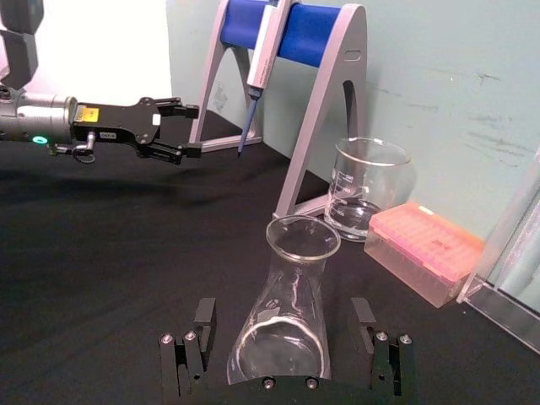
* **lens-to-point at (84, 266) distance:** 365 mm.
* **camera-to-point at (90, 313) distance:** 312 mm.
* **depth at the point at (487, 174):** 373 mm.
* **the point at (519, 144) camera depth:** 341 mm.
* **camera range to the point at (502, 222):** 366 mm.
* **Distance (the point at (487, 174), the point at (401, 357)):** 328 mm.
